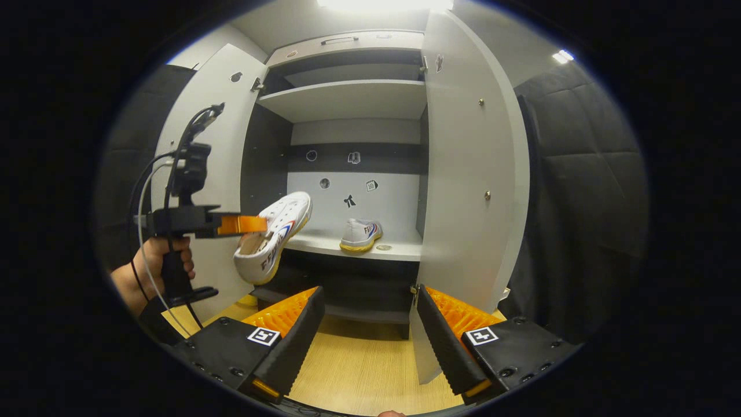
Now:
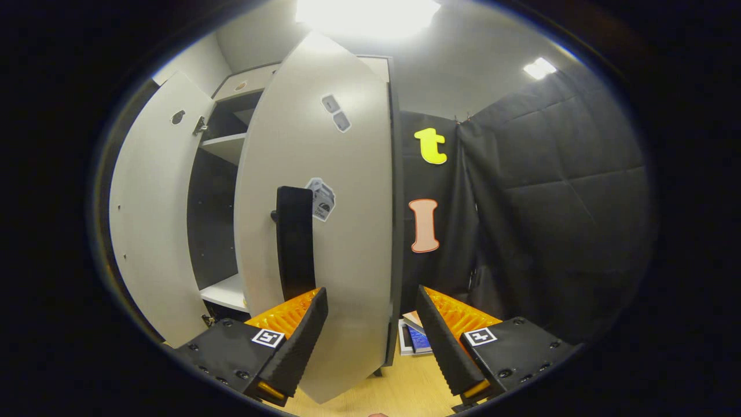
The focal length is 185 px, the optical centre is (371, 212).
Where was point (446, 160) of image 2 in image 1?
hidden
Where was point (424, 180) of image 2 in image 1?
hidden
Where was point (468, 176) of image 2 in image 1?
hidden
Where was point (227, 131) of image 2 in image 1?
[281, 90]
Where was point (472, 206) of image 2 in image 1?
hidden
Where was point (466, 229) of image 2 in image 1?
hidden
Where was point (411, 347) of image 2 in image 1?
hidden
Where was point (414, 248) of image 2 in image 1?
hidden
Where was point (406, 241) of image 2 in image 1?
hidden
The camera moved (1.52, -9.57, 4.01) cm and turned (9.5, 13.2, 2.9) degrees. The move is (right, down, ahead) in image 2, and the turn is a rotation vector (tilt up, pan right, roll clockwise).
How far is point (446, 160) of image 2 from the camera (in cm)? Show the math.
Same point in image 1: hidden, so can't triangulate
Depth ≈ 102.6 cm
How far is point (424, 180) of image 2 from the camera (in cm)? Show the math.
Same point in image 1: hidden, so can't triangulate
Depth ≈ 100.5 cm
